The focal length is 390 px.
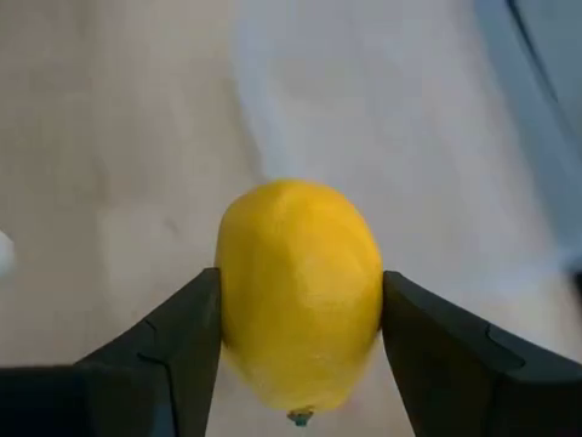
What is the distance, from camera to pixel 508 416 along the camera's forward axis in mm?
59

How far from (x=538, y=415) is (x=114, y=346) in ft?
0.206

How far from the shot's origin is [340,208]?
0.345ft

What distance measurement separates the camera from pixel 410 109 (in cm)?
28.3

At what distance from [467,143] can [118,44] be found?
243mm

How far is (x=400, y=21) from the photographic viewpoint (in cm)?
30.1

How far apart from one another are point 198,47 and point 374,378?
0.227 m

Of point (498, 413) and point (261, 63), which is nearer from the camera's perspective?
point (498, 413)

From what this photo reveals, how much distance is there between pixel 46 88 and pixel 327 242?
206 mm

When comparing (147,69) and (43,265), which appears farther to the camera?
(147,69)

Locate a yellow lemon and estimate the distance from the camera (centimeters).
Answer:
(300,291), 9.1 centimeters

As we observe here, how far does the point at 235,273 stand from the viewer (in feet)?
0.322

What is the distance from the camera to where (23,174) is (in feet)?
0.660

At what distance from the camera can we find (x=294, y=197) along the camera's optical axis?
0.339 ft

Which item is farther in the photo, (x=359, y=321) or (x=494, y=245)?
(x=494, y=245)

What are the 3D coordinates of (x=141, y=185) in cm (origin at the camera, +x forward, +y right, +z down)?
(21.7, -8.4, -1.9)

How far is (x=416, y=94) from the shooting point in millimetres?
287

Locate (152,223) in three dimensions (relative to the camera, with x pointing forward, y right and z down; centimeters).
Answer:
(21.3, -7.7, 0.3)
